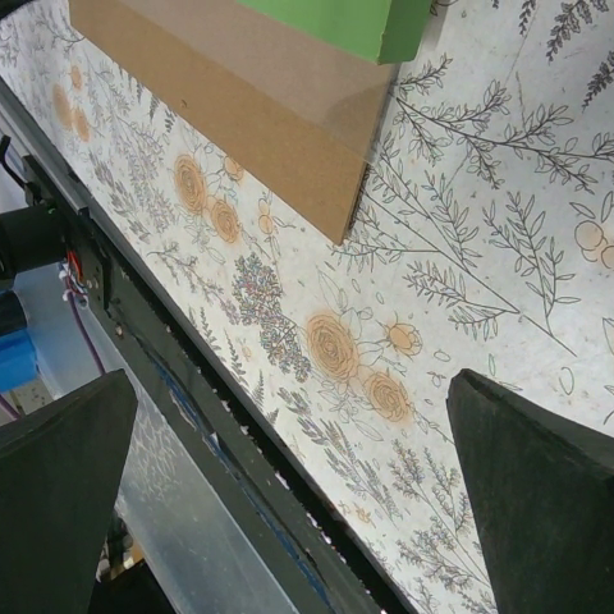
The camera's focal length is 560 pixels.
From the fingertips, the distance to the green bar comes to 12 centimetres.
